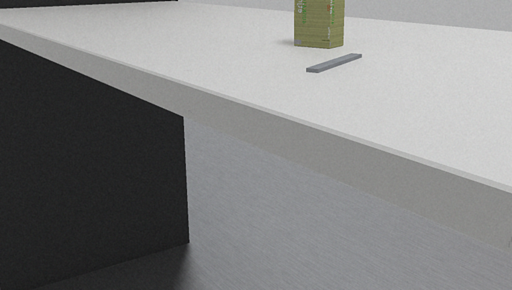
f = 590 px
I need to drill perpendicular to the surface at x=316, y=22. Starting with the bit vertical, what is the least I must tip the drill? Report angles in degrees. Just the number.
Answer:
90
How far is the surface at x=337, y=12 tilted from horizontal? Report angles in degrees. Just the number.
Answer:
90
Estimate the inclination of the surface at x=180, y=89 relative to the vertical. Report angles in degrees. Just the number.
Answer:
0
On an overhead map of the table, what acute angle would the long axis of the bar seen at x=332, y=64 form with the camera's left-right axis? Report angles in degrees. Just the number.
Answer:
59
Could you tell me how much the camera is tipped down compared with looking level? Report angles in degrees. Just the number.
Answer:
17
